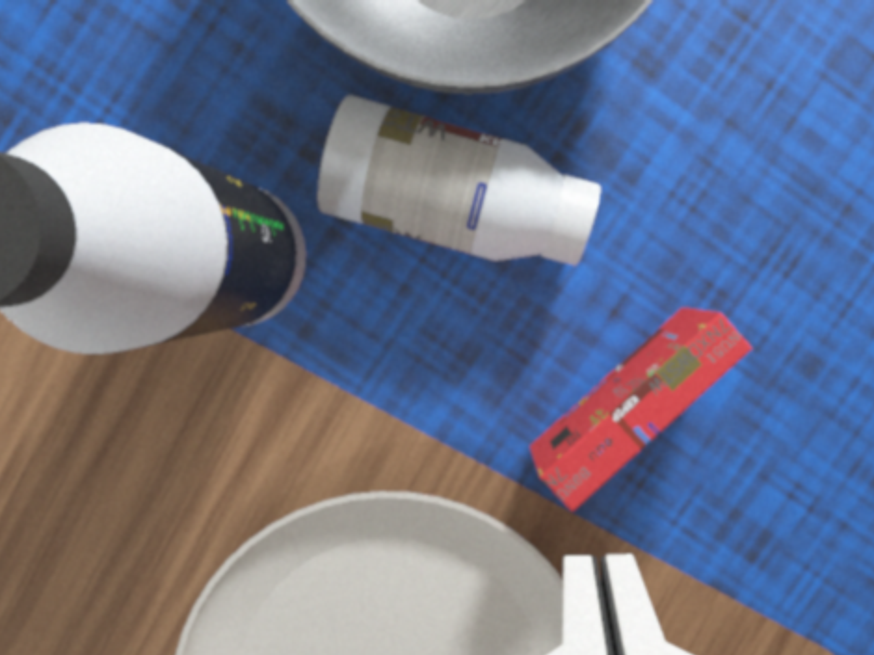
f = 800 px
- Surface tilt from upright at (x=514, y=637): 90°
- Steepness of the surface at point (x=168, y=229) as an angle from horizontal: 66°
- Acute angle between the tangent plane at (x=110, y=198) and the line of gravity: 24°
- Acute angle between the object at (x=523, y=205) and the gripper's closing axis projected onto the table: 17°
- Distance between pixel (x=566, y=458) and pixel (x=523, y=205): 3 in
